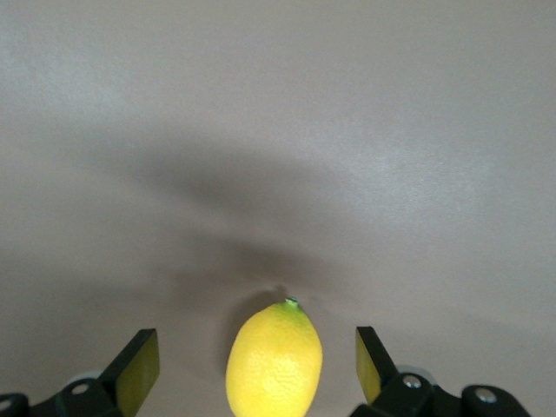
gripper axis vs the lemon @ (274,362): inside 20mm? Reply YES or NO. NO
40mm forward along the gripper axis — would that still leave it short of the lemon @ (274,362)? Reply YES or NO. NO
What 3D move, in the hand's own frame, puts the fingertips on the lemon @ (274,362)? 8mm right; 31mm down; 25mm forward
